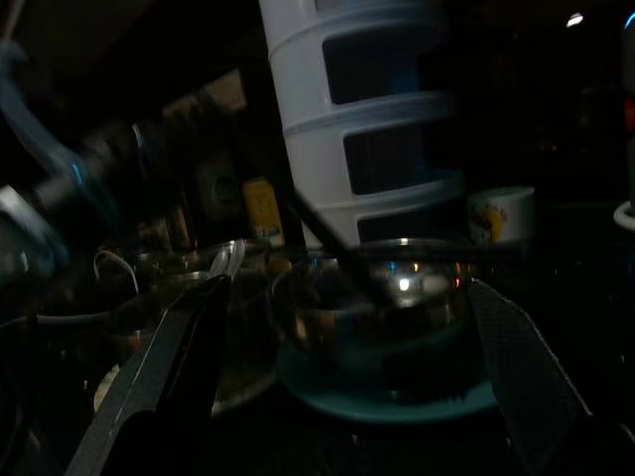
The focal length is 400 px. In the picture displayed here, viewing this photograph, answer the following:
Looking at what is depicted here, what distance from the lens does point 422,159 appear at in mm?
647

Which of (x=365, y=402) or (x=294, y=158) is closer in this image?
(x=365, y=402)

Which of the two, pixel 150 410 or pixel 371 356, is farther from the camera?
pixel 371 356

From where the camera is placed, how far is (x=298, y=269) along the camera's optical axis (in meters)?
0.380

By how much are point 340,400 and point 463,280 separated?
0.127m

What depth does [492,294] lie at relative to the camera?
9.4 cm

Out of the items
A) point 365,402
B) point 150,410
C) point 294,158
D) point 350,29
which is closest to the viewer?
point 150,410

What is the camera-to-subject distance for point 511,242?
1.657 feet

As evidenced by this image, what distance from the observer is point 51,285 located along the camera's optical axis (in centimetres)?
21.5

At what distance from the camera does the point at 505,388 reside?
88 millimetres

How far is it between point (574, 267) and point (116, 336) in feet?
1.529

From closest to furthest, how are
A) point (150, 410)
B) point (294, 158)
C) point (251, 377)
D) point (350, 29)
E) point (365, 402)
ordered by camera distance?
point (150, 410) < point (365, 402) < point (251, 377) < point (350, 29) < point (294, 158)

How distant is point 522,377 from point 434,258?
25.0 cm

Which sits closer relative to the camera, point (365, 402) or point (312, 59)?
point (365, 402)

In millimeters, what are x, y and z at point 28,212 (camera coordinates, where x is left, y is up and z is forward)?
(147, 9, 205)

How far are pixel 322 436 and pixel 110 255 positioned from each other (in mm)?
618

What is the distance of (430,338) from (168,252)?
65.5 cm

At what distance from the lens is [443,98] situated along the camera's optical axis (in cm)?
48.0

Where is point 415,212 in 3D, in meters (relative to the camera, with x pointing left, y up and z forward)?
(-0.130, 0.024, 0.520)

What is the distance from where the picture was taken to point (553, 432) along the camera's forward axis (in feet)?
0.230

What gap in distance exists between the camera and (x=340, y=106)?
1.526ft

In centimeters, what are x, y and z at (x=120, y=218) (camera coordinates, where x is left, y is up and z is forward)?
(11.0, 0.7, 22.6)
